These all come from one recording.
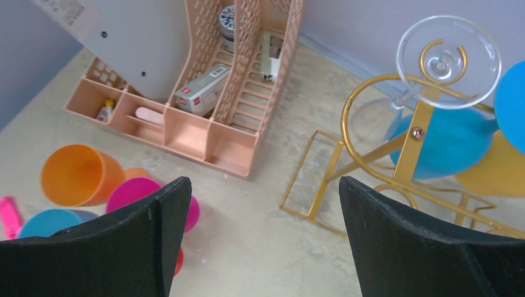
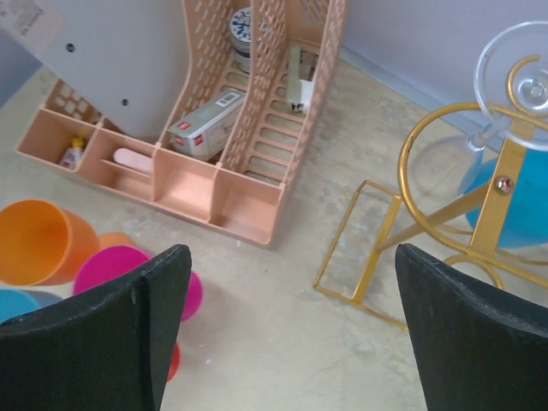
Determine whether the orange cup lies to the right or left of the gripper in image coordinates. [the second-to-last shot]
left
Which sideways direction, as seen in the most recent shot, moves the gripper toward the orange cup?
left
